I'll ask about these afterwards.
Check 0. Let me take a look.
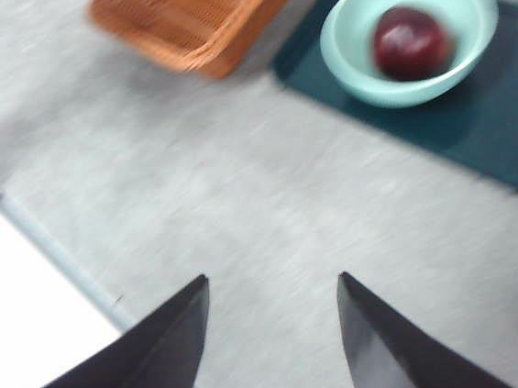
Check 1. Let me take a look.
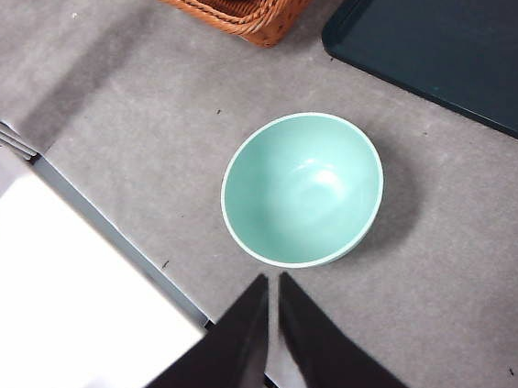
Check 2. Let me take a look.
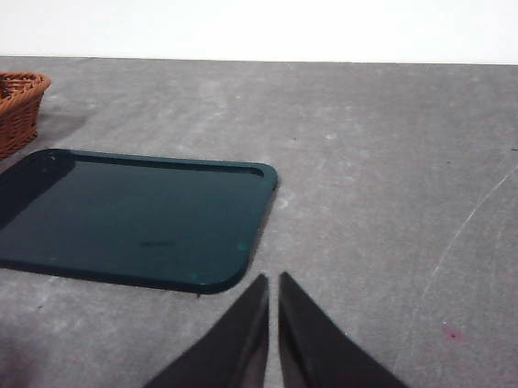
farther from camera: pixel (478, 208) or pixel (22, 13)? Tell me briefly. Pixel (22, 13) is further away.
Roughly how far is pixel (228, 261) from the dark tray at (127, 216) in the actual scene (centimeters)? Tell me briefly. Around 11.1cm.
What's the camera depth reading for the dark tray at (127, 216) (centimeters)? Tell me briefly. About 35.5cm.
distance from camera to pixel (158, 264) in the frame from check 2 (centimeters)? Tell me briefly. Maybe 30.2cm.
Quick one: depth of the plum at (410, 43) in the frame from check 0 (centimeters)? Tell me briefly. It's roughly 30.9cm from the lens.
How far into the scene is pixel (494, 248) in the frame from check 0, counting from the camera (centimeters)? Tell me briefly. That's 28.6cm.
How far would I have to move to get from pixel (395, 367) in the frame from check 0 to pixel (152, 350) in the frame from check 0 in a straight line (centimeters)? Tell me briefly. About 4.6cm.
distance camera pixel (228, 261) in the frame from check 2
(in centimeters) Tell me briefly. Roughly 29.7cm.
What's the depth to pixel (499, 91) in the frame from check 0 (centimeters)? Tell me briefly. Maybe 32.5cm.
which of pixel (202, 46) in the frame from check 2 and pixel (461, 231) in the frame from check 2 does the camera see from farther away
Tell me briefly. I'd go with pixel (202, 46) in the frame from check 2.
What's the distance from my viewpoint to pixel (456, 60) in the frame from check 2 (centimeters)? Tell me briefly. 64.1cm, roughly.
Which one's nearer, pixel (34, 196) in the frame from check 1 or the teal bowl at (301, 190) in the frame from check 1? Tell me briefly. It looks like the teal bowl at (301, 190) in the frame from check 1 is nearer.
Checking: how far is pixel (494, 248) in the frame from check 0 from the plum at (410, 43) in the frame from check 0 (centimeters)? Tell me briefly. It comes to 16.1cm.
